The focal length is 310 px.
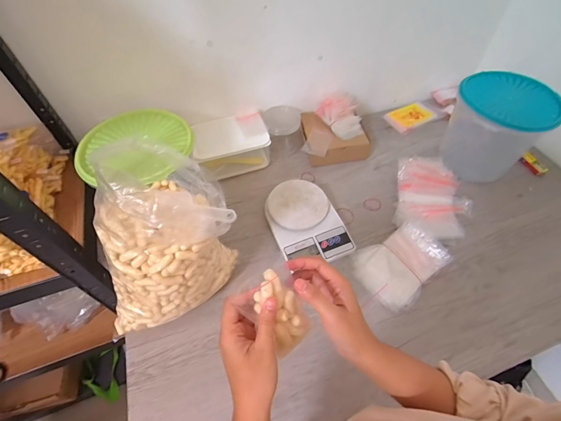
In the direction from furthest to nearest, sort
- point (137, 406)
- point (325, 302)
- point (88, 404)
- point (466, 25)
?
point (88, 404), point (466, 25), point (137, 406), point (325, 302)

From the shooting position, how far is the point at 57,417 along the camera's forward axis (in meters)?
1.150

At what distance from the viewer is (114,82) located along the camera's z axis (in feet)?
2.156

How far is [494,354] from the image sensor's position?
57.2cm

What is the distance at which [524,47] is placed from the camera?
836 mm

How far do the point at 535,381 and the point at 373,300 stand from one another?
1081 millimetres

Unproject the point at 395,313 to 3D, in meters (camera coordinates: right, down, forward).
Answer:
(0.215, 0.190, 0.576)

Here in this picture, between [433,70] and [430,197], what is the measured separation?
882 mm

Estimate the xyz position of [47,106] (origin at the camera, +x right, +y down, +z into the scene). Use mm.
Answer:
(-444, -201, 597)

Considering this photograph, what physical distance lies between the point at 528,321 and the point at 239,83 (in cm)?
79.9

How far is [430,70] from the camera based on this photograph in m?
1.297

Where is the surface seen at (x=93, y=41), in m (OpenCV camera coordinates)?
(-0.366, -0.335, 0.605)

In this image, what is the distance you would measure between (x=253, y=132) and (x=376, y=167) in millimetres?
345

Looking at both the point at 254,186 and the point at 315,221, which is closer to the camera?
the point at 315,221

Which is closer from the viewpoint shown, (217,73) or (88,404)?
(217,73)

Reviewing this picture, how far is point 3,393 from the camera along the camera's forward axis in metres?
1.022

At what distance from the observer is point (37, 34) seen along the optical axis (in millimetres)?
574

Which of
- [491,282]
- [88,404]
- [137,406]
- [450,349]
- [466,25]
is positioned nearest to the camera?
[137,406]

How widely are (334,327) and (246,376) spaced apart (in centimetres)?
9.5

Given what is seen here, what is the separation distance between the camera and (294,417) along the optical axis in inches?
19.72

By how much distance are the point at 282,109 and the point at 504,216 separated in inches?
23.87

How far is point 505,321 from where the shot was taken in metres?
0.605

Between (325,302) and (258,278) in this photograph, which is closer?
(325,302)
